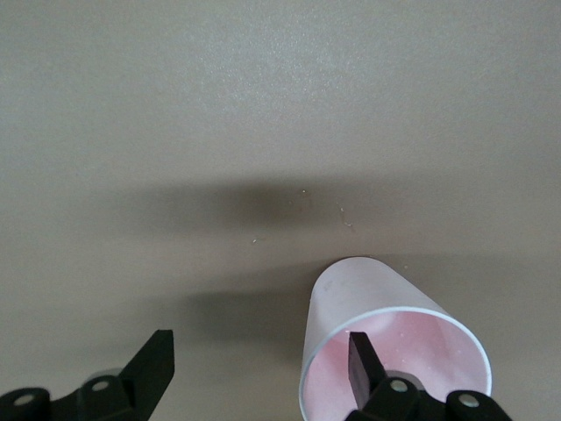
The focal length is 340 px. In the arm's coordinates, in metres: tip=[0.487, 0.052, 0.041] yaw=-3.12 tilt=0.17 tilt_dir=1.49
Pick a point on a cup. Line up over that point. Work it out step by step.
Cup: at (359, 296)
Going straight down, the gripper lands at: (268, 292)
Offset right in the picture ≈ 0.045 m
Offset up in the picture ≈ 0.027 m
Picture right, in the arm's axes = (cos(yaw), sin(yaw)) = (cos(-3.12), sin(-3.12)) = (-1.000, -0.022)
Picture up, in the arm's axes = (-sin(yaw), cos(yaw)) = (0.022, -1.000)
Move = offset right * picture right + offset up * picture up = 0.045 * (-1.000, -0.022) + 0.027 * (0.022, -1.000) = (-0.044, -0.028) m
New position = tip + move = (0.487, 0.052) + (-0.044, -0.028) = (0.443, 0.024) m
Length of the move = sqrt((-0.044)^2 + (-0.028)^2) = 0.052 m
Lined up before the move (within 0.02 m)? 0.052 >= 0.02, so no
